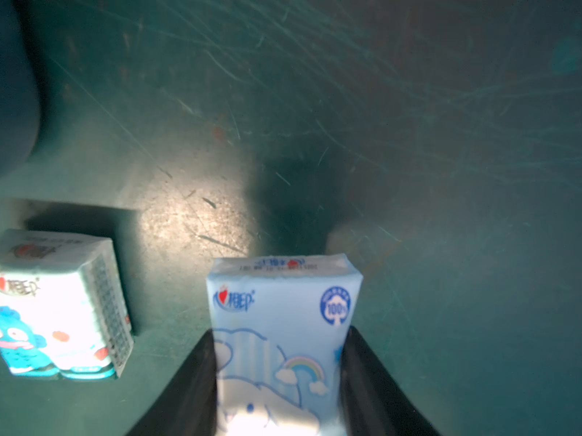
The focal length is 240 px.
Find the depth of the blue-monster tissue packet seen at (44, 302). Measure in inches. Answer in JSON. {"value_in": 4}
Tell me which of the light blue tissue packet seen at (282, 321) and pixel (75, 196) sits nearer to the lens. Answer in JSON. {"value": "light blue tissue packet seen at (282, 321)"}
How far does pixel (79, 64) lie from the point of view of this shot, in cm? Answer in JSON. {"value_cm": 9}
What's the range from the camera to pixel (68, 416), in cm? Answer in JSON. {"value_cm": 18}
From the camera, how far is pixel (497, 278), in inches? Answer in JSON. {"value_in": 6}
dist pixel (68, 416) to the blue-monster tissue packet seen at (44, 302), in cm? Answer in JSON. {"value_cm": 14}
